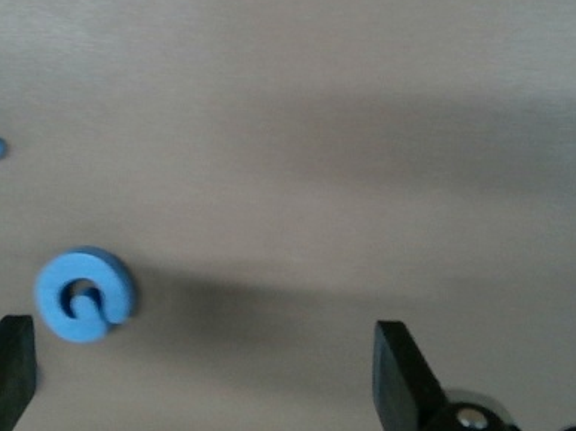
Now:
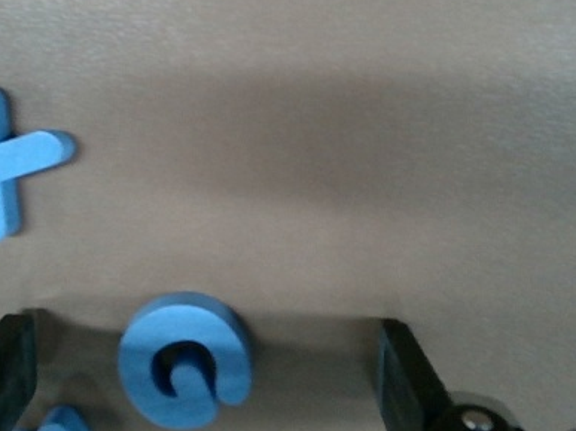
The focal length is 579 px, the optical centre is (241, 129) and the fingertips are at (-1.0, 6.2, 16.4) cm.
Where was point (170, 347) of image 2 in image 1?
[70, 283]
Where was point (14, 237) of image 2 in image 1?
out of view
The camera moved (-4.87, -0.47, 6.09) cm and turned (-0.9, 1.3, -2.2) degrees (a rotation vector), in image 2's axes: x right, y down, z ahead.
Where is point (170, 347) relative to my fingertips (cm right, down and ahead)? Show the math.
In image 1: (70, 283)
Lens distortion: small
With the camera's turn undone = (70, 283) rotated by (0.9, -1.3, 2.2) degrees = (51, 267)
Parallax in x = 51 - 170 = -119 px
Pixels from centre = 51 - 241 = -190 px
Depth = (focal length * move right - pixels from centre * move ahead) / parallax = (579 * (-4.87) - (-190) * 6.09) / (-119) = (-2819.73 - (-1157.1)) / (-119) = -1662.63 / (-119) = 14.0 cm
Right of the camera = (x - centre x) * depth / focal length = (170 - 241) * 14.0 / 579 = -1.7 cm
Down from the camera = (y - centre y) * depth / focal length = (347 - 129) * 14.0 / 579 = 5.3 cm
From the fingertips = (right, down, depth) - fingertips = (-1.7, 5.3, 14.0) - (-1.0, 6.2, 16.4) = (-0.7, -0.9, -2.4) cm
Would the fingertips close on that exact spot? maybe
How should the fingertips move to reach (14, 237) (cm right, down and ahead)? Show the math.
In image 1: out of view, so can't triangulate
Depth by eye ~ 14.6 cm
Right of the camera = (x - centre x) * depth / focal length = (14 - 241) * 14.6 / 579 = -5.7 cm
Down from the camera = (y - centre y) * depth / focal length = (237 - 129) * 14.6 / 579 = 2.7 cm
From the fingertips = (right, down, depth) - fingertips = (-5.7, 2.7, 14.6) - (-1.0, 6.2, 16.4) = (-4.7, -3.5, -1.8) cm
Would the fingertips close on that exact spot? no
